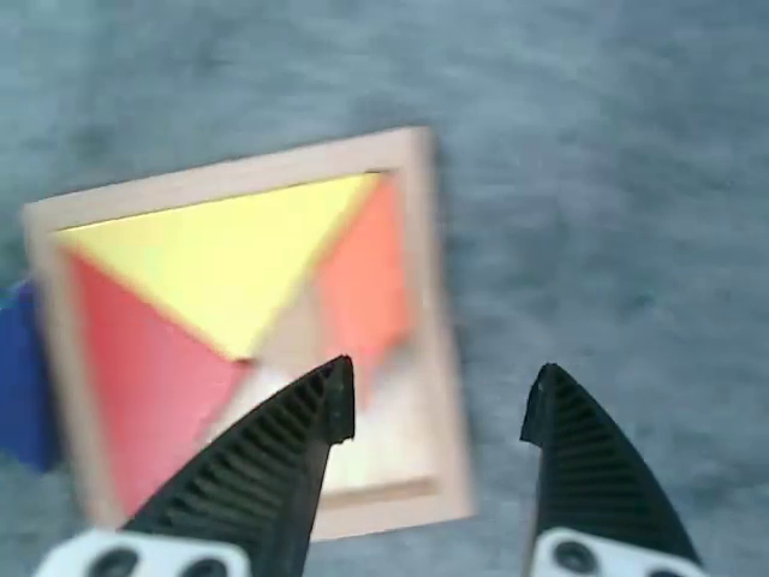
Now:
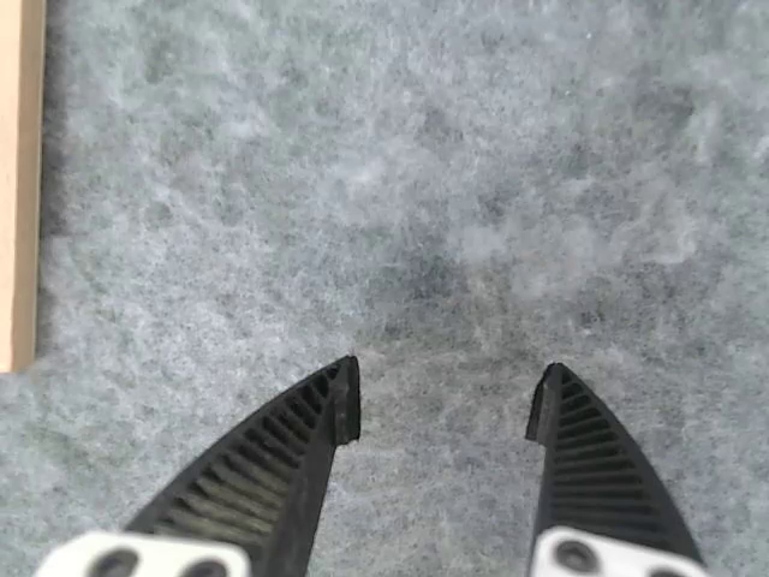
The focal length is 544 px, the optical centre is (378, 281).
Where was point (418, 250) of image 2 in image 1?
hidden
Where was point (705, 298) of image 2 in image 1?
out of view
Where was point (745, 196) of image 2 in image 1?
out of view
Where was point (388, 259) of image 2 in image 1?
hidden
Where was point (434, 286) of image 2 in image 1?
hidden
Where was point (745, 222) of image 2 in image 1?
out of view
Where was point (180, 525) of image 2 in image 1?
on the gripper
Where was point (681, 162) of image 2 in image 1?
out of view
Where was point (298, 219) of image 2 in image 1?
hidden
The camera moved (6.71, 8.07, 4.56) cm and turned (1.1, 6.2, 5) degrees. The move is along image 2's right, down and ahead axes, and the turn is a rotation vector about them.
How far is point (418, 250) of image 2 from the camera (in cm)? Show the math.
In image 1: hidden, so can't triangulate
Estimated depth ≈ 13.9 cm
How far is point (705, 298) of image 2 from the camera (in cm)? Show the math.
In image 1: out of view, so can't triangulate
Estimated depth ≈ 14.5 cm
